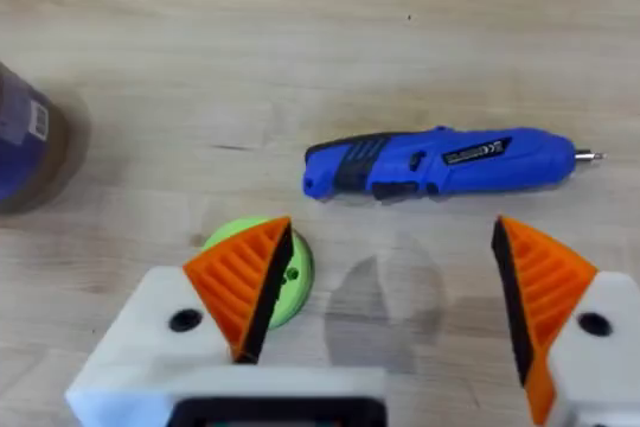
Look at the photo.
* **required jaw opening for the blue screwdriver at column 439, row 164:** 0.051 meters.
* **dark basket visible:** No.
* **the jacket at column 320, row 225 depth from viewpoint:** No jacket in view.
